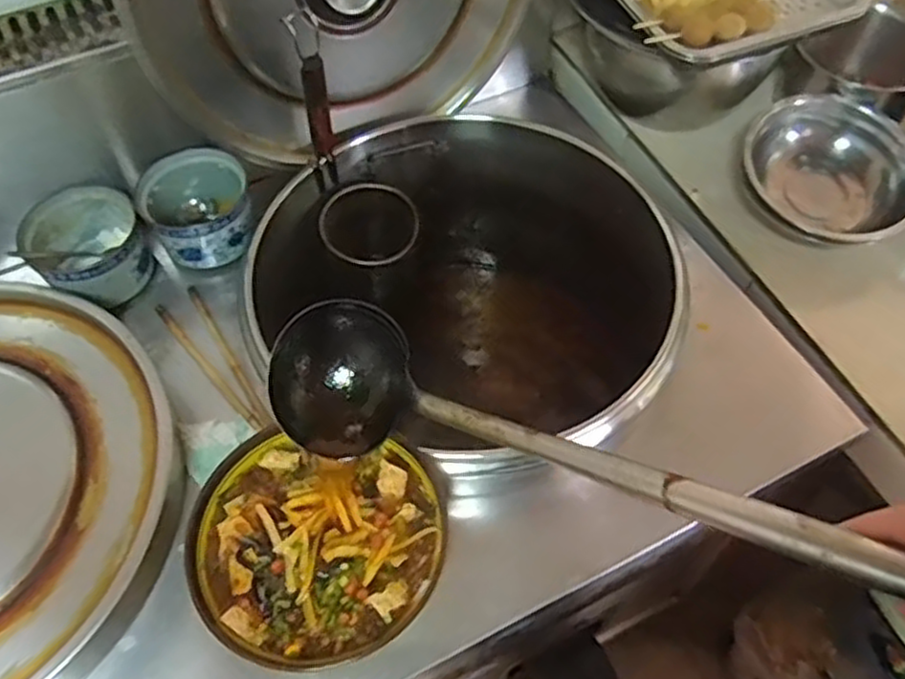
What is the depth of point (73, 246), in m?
0.799
